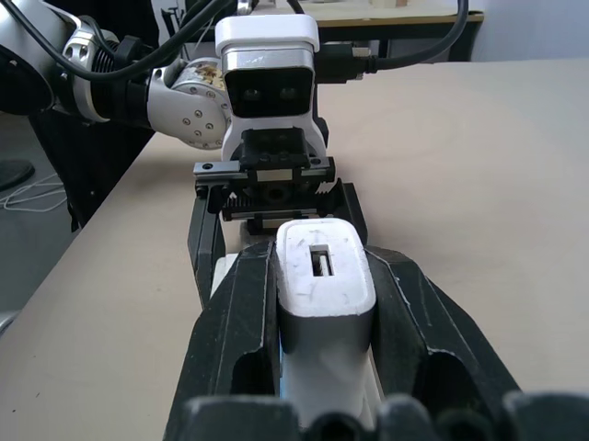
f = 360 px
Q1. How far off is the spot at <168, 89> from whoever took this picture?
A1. About 26.4 cm from the camera.

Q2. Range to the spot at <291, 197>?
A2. About 20.1 cm.

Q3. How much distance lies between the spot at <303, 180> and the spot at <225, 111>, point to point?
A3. Looks like 11.1 cm.

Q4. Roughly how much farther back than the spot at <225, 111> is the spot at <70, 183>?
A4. Just about 53.3 cm.

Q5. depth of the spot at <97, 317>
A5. Around 19.2 cm.

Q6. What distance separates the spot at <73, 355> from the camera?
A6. The camera is 17.4 cm from the spot at <73, 355>.

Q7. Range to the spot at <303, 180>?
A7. Looks like 19.0 cm.

